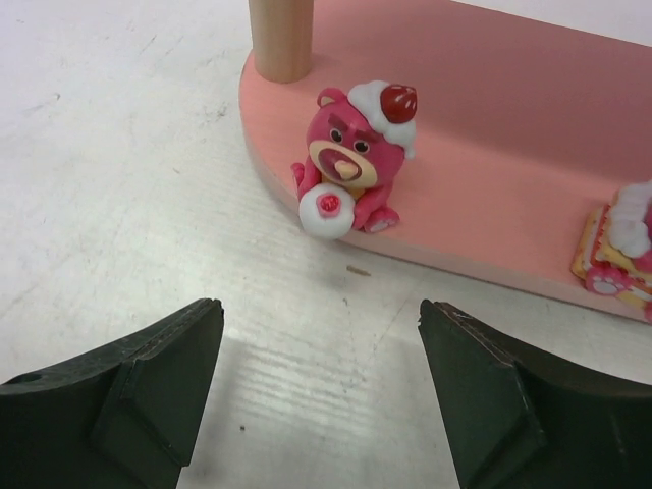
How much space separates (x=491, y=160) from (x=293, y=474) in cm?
16.8

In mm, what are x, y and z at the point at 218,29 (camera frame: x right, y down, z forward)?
(-71, -144, 267)

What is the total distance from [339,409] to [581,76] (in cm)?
22.7

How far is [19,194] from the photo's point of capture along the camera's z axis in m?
0.20

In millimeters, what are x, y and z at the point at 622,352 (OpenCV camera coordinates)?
(143, 52, 189)

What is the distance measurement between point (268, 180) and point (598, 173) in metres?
0.17

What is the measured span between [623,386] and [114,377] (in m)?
0.10

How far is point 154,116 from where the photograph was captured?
0.23 metres

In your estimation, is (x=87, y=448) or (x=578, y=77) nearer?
(x=87, y=448)

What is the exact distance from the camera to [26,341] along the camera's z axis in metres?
0.17

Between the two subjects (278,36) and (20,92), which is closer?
(278,36)

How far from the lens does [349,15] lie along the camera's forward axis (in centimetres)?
23.6

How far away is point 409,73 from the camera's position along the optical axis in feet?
0.72

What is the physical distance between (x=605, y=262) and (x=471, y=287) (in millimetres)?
58

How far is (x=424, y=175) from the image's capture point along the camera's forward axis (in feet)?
0.63

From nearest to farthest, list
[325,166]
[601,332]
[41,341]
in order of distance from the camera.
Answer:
[325,166] < [41,341] < [601,332]

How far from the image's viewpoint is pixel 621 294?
0.543 feet

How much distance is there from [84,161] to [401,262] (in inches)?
6.95

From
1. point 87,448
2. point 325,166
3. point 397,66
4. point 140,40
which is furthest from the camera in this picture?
point 140,40

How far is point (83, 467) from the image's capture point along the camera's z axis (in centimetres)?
7.2

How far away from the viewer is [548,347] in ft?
0.62

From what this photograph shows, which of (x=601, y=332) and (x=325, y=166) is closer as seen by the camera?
(x=325, y=166)

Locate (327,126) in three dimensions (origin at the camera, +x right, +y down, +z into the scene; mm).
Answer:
(1, -40, 138)
